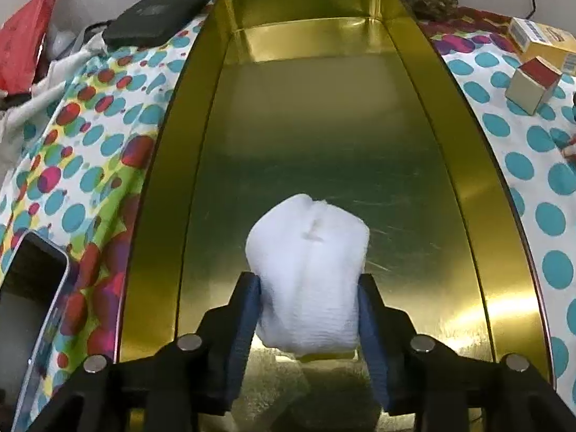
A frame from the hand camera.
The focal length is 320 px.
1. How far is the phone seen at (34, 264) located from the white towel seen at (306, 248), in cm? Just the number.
19.2
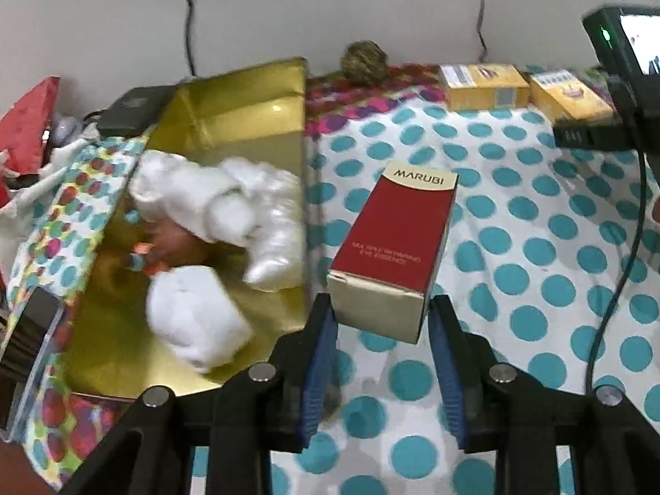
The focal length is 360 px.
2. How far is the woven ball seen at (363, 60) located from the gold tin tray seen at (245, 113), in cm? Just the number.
14.3
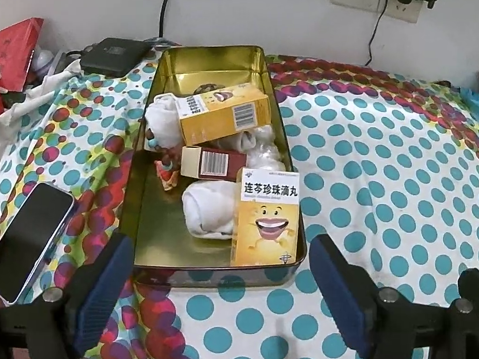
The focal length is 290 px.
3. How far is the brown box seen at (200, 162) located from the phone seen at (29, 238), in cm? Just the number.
21.2
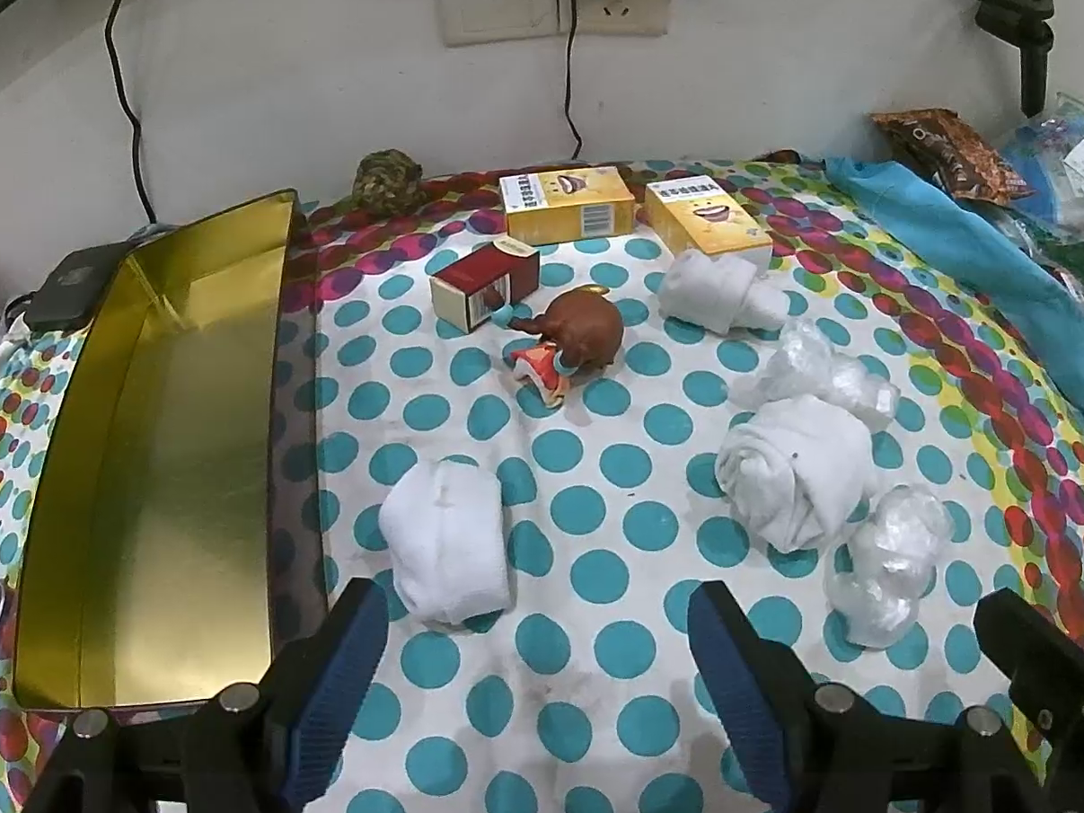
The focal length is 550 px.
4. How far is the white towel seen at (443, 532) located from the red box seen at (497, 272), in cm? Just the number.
15.9
